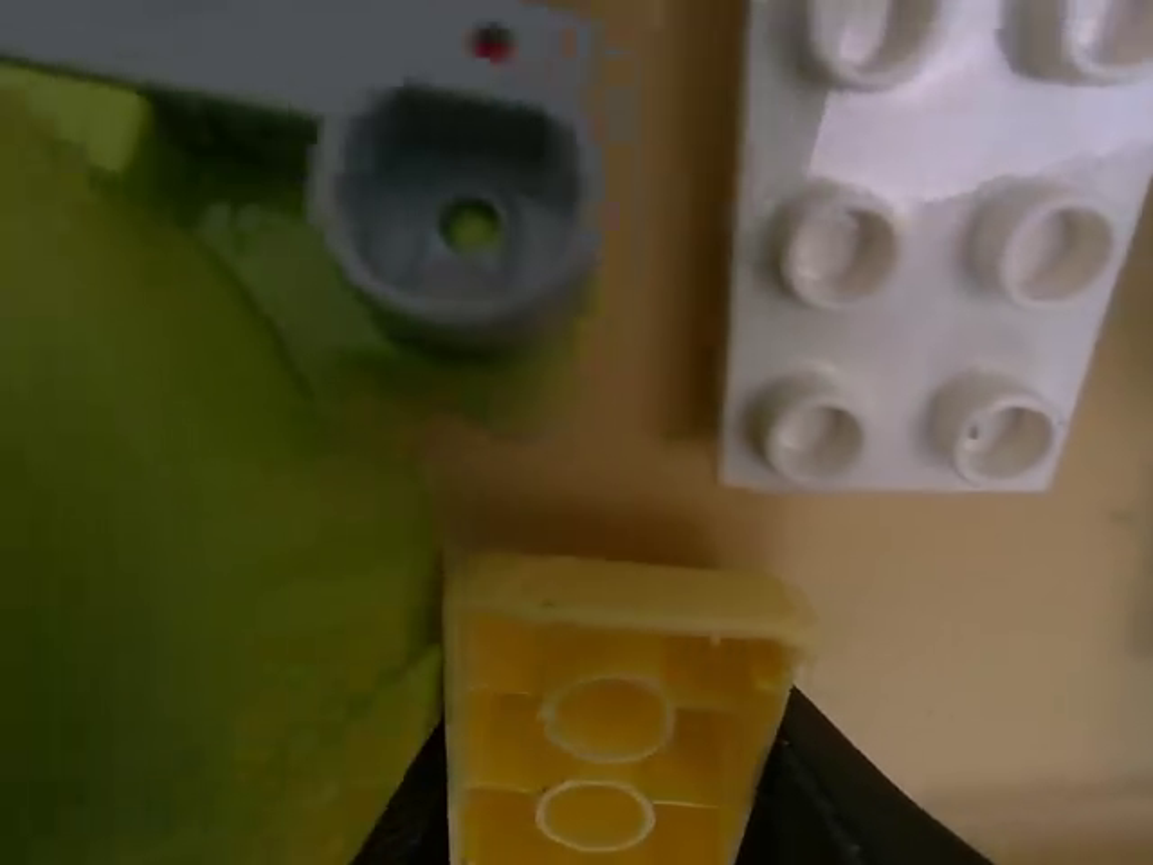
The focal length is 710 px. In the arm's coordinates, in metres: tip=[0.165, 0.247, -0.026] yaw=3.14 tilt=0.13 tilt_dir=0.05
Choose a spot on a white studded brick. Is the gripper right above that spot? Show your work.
White studded brick: pixel (919, 271)
Spot straight below the gripper: (595, 694)
Error right in the image ≈ 0.028 m
Error up in the image ≈ 0.059 m
Image right, in the arm's axes = (cos(yaw), sin(yaw)) = (cos(3.14), sin(3.14)) = (-1.000, 0.002)
Image up, in the arm's axes = (-sin(yaw), cos(yaw)) = (-0.002, -1.000)
Move = error right × image right + error up × image up = 0.028 × (-1.000, 0.002) + 0.059 × (-0.002, -1.000) = (-0.028, -0.059) m
Goal = tip + move = (0.165, 0.247) + (-0.028, -0.059) = (0.137, 0.188) m
Length of the move = √((-0.028)² + (-0.059)²) = 0.065 m
Lined up (within 0.02 m)? 0.065 ≥ 0.02, so no
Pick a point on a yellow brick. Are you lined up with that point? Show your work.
Yellow brick: pixel (608, 719)
Spot straight below the gripper: (595, 694)
Error right in the image ≈ 0.004 m
Error up in the image ≈ 0.019 m, after correcting for the viewing angle (in raw pixels, the point is below the landing spot)
Image right, in the arm's axes = (cos(yaw), sin(yaw)) = (cos(3.14), sin(3.14)) = (-1.000, 0.002)
Image up, in the arm's axes = (-sin(yaw), cos(yaw)) = (-0.002, -1.000)
Move = error right × image right + error up × image up = 0.004 × (-1.000, 0.002) + 0.019 × (-0.002, -1.000) = (-0.004, -0.019) m
Goal = tip + move = (0.165, 0.247) + (-0.004, -0.019) = (0.161, 0.228) m
Length of the move = √((-0.004)² + (-0.019)²) = 0.019 m
Lined up (within 0.02 m)? 0.019 < 0.02, so yes
